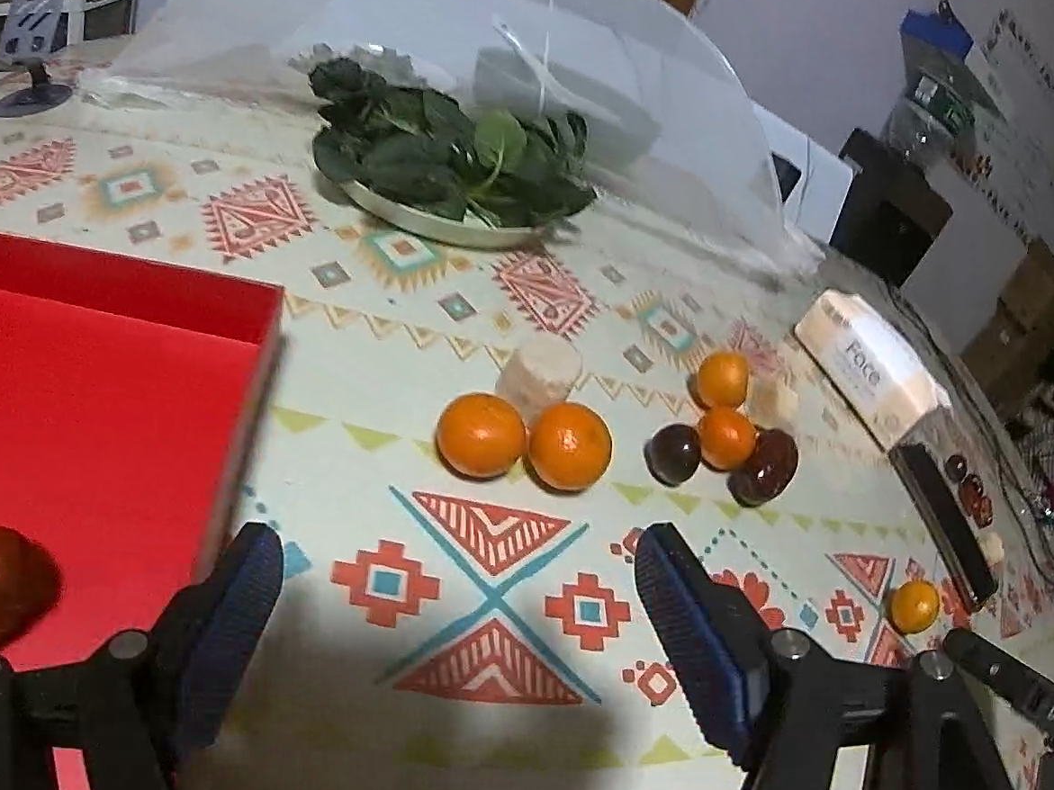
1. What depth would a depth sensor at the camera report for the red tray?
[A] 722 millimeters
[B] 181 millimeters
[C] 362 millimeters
B
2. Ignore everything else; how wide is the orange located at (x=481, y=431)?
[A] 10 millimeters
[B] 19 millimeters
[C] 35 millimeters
C
